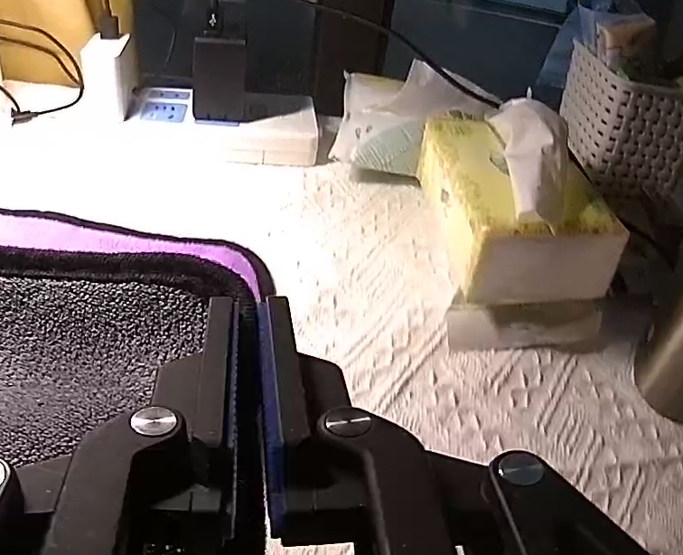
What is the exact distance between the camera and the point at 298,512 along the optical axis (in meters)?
0.074

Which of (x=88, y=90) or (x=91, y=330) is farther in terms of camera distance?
(x=88, y=90)

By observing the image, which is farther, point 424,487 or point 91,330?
point 91,330

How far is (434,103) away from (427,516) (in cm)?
37.0

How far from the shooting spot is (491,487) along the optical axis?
0.076 metres

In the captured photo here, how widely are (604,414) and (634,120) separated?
8.26 inches

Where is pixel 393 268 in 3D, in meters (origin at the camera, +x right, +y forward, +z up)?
(0.032, 0.343, 0.005)

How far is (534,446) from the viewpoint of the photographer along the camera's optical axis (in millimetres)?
259

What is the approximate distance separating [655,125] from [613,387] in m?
0.197

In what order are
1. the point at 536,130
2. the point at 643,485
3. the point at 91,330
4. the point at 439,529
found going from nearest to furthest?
1. the point at 439,529
2. the point at 91,330
3. the point at 643,485
4. the point at 536,130

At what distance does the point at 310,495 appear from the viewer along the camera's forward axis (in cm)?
7.7

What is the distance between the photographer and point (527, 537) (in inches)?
2.57

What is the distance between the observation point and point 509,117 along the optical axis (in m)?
0.315

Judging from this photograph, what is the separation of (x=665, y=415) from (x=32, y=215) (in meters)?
0.400

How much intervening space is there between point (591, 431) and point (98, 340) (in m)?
0.243

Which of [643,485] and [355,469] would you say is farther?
[643,485]

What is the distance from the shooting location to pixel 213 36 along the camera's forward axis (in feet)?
1.168

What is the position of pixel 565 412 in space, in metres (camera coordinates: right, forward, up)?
(0.120, 0.276, -0.075)

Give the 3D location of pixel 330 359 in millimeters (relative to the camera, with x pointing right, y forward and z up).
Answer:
(-5, 286, -42)

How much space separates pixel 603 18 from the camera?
1.154 ft

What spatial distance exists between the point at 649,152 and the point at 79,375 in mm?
402

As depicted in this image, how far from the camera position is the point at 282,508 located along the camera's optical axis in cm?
7.4

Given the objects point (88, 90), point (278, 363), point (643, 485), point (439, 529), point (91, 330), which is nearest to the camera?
point (439, 529)
